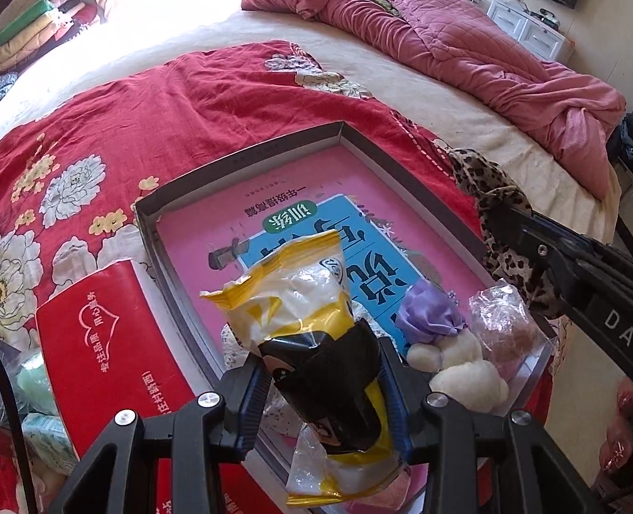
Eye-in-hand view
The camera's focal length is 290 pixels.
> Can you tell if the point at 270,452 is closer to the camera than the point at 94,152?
yep
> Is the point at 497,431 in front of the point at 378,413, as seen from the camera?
yep
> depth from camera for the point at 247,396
Approximately 0.079 meters.
